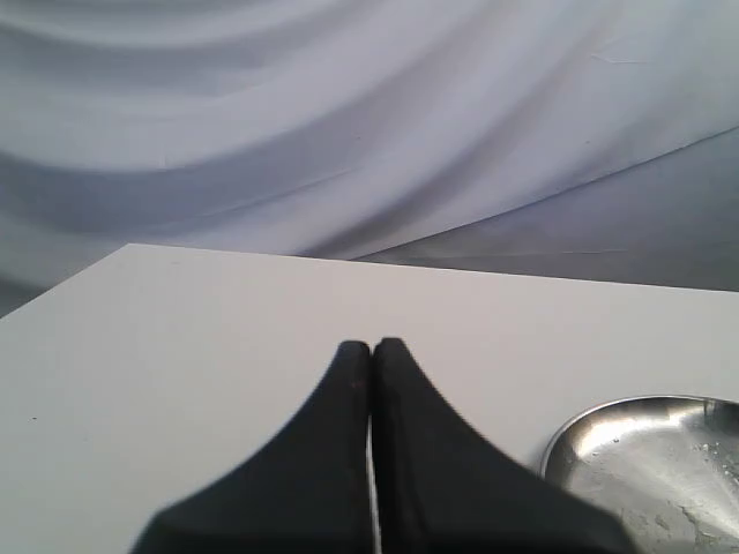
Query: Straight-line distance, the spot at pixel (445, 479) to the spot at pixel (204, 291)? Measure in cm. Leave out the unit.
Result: 60.9
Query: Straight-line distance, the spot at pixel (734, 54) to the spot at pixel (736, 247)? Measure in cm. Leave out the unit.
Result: 34.2
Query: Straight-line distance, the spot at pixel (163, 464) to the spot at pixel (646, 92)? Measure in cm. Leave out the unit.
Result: 90.8
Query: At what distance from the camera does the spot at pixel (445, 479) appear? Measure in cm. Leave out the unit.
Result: 6.6
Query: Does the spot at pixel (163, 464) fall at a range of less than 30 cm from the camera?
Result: nope
